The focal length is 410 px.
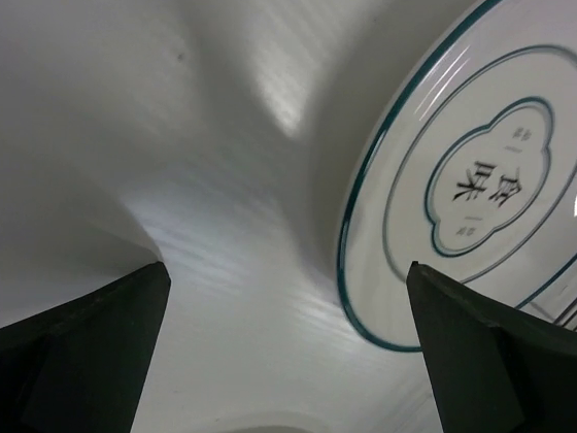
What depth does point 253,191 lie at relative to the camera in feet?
0.488

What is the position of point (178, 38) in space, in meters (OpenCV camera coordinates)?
(-0.030, -0.049, 0.113)

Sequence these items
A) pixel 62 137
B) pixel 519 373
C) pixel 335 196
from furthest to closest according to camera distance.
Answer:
pixel 335 196 → pixel 62 137 → pixel 519 373

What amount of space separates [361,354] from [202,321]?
4.31 inches

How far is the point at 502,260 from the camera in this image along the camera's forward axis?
0.239 m

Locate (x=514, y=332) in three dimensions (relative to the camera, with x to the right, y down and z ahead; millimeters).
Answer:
(45, 23, 78)

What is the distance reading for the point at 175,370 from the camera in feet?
0.595

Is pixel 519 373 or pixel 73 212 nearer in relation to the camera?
pixel 519 373

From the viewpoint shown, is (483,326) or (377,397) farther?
(377,397)

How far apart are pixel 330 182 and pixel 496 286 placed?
0.149 meters

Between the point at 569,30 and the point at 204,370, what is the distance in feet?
0.727

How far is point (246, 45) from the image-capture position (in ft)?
0.398

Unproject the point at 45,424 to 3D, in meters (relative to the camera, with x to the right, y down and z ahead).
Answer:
(-0.047, 0.041, 0.079)

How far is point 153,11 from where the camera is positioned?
108mm

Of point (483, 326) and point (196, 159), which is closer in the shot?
point (483, 326)

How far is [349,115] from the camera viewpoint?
0.148 m

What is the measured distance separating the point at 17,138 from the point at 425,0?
133 mm

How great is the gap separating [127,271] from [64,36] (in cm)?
7.7

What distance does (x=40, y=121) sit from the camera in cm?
11.1

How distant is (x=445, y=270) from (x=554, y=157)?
84 millimetres

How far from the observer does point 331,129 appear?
0.148 meters

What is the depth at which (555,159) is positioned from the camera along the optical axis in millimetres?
211

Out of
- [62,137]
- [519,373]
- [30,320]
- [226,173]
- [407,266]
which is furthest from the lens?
[407,266]
